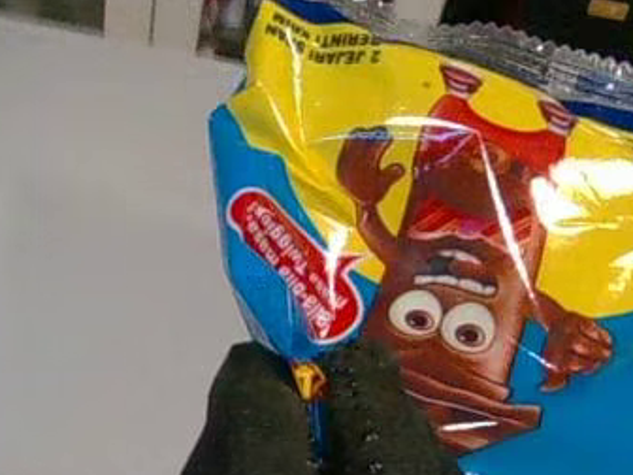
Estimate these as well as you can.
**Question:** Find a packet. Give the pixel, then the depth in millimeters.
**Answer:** (549, 321), 114 mm

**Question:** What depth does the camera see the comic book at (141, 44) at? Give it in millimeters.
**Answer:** comic book not visible

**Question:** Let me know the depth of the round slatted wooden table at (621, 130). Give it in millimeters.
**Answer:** no round slatted wooden table in view

